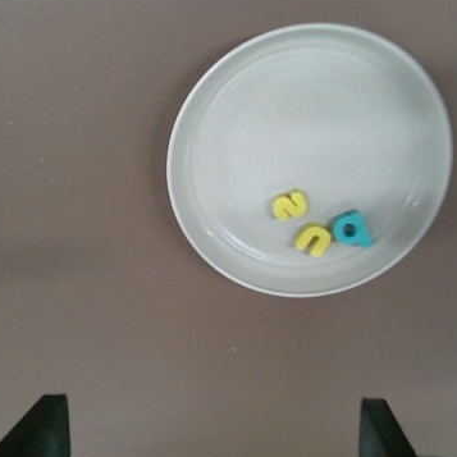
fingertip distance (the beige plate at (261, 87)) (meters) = 0.232
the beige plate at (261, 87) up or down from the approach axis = up
